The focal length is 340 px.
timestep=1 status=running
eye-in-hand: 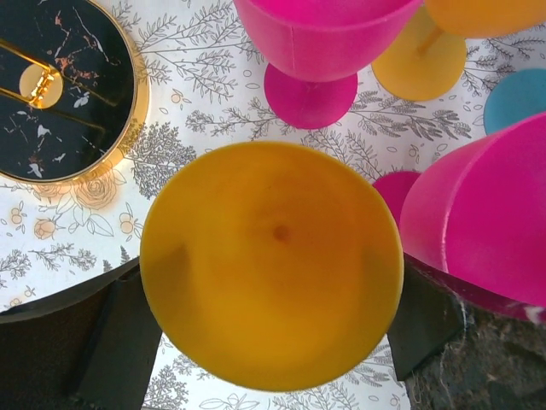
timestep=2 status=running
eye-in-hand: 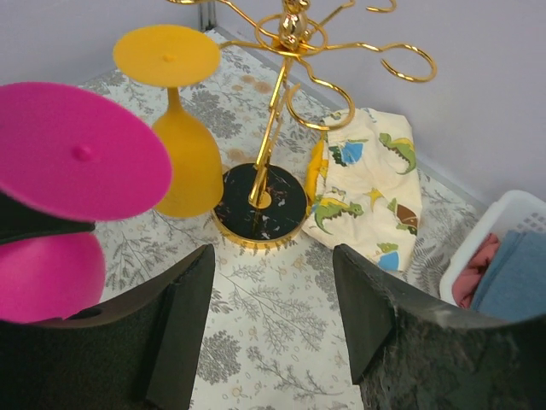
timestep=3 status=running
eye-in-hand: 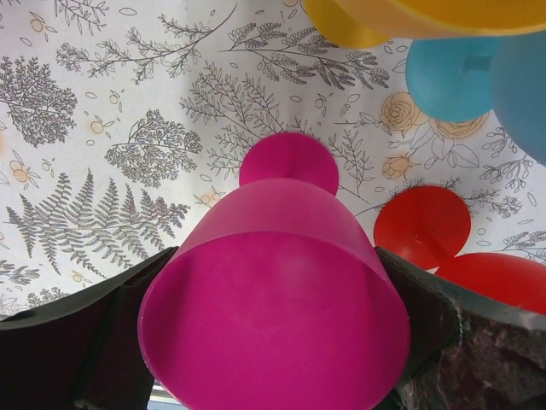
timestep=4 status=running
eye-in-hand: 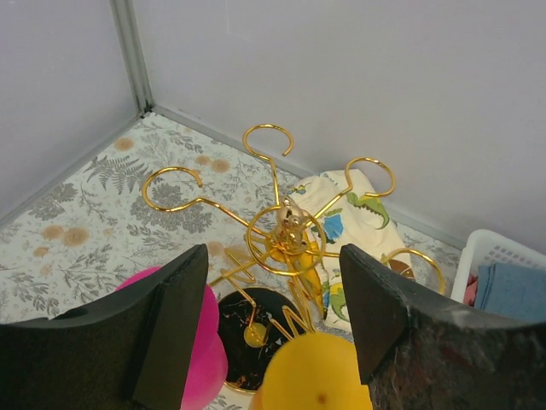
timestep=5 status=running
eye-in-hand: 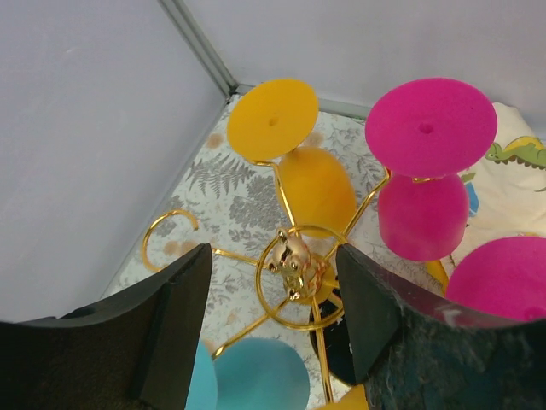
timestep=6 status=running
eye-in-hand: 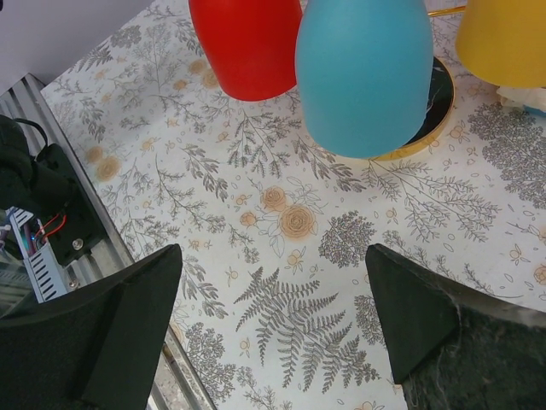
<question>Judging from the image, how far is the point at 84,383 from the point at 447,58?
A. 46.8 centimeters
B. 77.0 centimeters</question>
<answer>A. 46.8 centimeters</answer>
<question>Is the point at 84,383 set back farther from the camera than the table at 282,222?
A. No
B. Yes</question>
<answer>A. No</answer>
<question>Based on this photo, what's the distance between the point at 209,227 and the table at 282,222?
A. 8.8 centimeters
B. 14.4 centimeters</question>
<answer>A. 8.8 centimeters</answer>
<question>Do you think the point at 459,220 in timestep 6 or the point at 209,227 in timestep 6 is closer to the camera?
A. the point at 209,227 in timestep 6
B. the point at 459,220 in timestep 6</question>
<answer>B. the point at 459,220 in timestep 6</answer>
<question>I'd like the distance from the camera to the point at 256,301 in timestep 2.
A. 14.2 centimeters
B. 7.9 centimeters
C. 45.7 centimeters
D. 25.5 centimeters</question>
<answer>C. 45.7 centimeters</answer>
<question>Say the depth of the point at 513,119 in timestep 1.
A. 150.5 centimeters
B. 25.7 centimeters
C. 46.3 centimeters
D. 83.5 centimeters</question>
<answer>B. 25.7 centimeters</answer>
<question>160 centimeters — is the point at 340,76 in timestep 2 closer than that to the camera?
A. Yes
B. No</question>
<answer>A. Yes</answer>
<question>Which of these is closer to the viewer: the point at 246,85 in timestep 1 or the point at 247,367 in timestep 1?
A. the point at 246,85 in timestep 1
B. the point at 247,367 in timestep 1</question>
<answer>B. the point at 247,367 in timestep 1</answer>
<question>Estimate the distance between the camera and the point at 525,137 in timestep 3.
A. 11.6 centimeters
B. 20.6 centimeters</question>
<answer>A. 11.6 centimeters</answer>
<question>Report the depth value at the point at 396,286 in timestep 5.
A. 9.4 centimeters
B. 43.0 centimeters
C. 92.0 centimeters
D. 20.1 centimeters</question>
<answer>A. 9.4 centimeters</answer>
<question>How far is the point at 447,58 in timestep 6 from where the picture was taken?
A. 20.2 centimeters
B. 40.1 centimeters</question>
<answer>B. 40.1 centimeters</answer>
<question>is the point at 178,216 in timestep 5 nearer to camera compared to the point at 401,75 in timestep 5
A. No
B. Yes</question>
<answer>A. No</answer>
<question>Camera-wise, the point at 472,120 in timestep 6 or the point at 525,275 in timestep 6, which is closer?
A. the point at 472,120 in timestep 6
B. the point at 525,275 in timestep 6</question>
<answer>B. the point at 525,275 in timestep 6</answer>
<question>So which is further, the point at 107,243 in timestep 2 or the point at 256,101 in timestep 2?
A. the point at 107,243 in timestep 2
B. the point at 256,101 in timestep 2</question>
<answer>B. the point at 256,101 in timestep 2</answer>
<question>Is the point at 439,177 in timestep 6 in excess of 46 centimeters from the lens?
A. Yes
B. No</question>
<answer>B. No</answer>
